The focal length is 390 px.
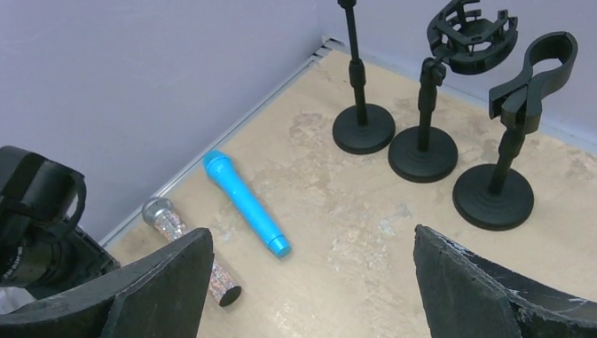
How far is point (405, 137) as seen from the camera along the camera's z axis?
2.076ft

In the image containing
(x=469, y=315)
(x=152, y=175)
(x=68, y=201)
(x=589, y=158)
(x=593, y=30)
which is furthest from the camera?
(x=152, y=175)

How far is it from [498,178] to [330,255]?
0.836 ft

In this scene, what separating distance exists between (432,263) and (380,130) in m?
0.55

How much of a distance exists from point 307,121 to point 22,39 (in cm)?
43.4

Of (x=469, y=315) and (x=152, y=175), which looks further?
(x=152, y=175)

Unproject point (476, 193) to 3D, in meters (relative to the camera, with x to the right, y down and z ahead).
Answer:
(0.259, 0.036, 0.546)

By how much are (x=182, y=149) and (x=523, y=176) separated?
1.958 feet

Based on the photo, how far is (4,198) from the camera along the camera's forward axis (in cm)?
32.0

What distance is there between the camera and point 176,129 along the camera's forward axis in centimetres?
72.8

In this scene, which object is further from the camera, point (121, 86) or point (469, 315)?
point (121, 86)

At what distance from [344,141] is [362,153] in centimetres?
3.7

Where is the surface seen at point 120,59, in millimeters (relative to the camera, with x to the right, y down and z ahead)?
(-269, -164, 599)

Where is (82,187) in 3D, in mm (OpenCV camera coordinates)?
(-213, 19, 385)

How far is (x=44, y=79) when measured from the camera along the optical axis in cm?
53.9

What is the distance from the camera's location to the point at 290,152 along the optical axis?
69.0 cm

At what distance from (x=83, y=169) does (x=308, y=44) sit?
1.709ft

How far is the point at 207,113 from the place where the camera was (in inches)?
29.95

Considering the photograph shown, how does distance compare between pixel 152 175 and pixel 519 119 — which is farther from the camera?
pixel 152 175

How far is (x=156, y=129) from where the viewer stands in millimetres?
697

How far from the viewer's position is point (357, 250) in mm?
550

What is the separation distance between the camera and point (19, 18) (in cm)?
49.2

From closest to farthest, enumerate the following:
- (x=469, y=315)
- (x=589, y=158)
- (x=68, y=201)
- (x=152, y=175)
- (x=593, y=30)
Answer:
1. (x=469, y=315)
2. (x=68, y=201)
3. (x=593, y=30)
4. (x=589, y=158)
5. (x=152, y=175)
